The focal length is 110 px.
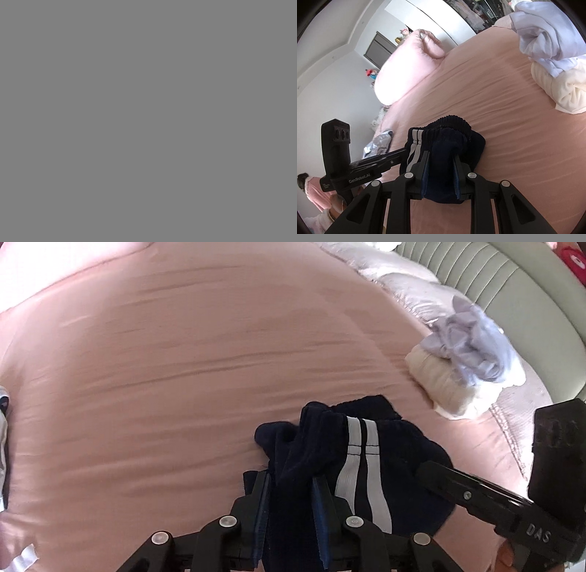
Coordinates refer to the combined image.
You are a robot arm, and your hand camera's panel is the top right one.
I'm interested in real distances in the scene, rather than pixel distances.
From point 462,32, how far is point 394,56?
4.122 ft

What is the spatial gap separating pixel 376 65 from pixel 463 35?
2235 millimetres

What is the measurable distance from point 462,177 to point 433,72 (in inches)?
32.13

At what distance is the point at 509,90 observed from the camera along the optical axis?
19.4cm

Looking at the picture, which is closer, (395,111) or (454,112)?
(454,112)

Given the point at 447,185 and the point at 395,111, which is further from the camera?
the point at 395,111

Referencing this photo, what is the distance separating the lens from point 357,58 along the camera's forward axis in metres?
1.873

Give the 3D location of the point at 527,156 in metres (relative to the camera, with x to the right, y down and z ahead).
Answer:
(0.112, 0.042, 0.109)

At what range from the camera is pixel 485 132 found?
18.4cm

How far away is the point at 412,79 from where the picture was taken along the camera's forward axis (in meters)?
0.878

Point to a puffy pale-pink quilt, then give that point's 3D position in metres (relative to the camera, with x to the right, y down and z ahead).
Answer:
[405, 71], at (-0.307, -0.453, 0.834)

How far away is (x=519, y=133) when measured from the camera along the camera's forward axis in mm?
136

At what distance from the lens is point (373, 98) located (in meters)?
2.196

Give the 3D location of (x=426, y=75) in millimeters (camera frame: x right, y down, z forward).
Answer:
(-125, -405, 849)

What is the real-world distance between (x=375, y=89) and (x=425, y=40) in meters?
0.744

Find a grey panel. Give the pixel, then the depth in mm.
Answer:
(379, 49), 1899 mm

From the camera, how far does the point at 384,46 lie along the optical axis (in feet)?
6.130

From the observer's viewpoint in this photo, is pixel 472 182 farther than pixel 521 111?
No

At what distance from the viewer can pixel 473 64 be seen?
1.281 feet
